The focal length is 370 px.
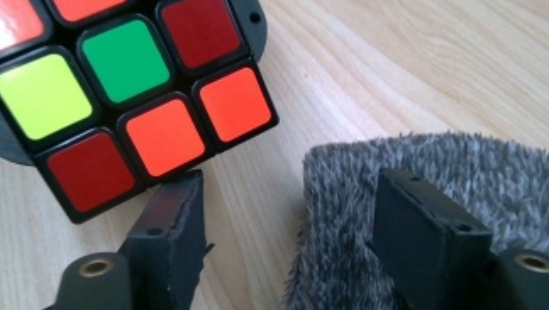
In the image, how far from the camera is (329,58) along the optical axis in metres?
0.202

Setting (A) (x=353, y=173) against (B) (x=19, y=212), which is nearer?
(A) (x=353, y=173)

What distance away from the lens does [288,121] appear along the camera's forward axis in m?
0.177

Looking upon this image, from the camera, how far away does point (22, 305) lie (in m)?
0.123

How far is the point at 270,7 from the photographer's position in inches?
8.81

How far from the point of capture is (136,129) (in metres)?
0.098

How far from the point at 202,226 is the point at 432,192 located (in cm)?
5.6

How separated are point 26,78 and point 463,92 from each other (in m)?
0.190

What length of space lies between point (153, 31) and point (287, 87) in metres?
0.101

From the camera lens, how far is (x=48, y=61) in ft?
0.284

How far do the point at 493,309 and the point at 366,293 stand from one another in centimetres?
3.8

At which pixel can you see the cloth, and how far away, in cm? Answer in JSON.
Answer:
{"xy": [443, 177], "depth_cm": 12.8}

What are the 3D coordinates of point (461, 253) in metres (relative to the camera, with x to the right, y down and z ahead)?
(0.034, 0.018, 0.067)

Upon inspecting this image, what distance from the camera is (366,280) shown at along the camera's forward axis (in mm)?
99

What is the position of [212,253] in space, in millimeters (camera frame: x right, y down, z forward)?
(-24, 38, 139)

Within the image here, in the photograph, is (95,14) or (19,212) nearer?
(95,14)

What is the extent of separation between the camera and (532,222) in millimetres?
114
